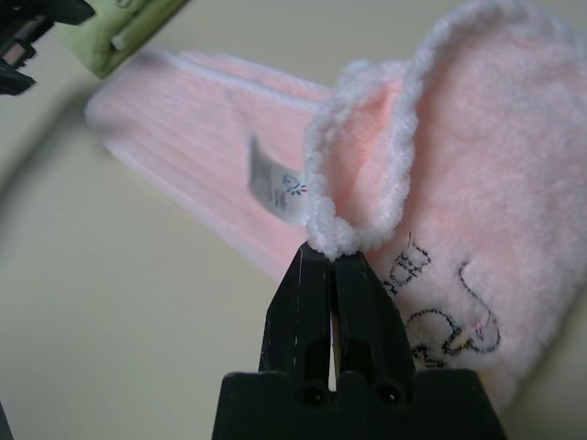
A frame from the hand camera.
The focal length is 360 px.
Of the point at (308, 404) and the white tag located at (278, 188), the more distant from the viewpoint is the white tag located at (278, 188).
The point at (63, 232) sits 29.3 cm from the camera.
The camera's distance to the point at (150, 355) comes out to 20.3 cm.
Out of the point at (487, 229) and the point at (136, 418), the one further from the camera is the point at (136, 418).
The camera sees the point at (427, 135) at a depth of 15.3 cm.
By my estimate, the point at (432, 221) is 14.1 cm from the camera.
